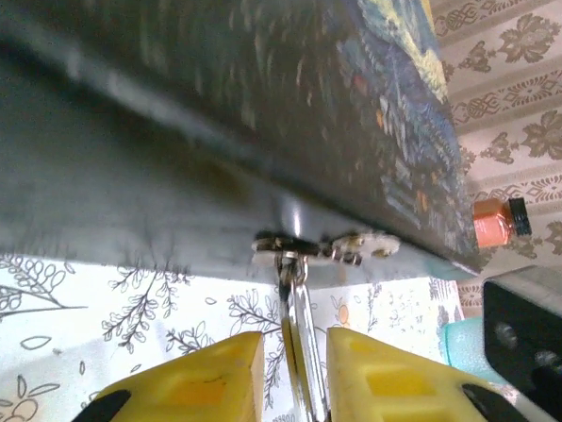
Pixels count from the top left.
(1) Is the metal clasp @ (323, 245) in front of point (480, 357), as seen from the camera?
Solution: Yes.
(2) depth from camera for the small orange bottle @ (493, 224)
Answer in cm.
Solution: 37.6
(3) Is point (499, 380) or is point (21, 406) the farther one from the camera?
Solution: point (499, 380)
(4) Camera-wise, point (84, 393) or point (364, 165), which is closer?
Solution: point (364, 165)
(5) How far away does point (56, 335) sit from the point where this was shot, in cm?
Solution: 9.8
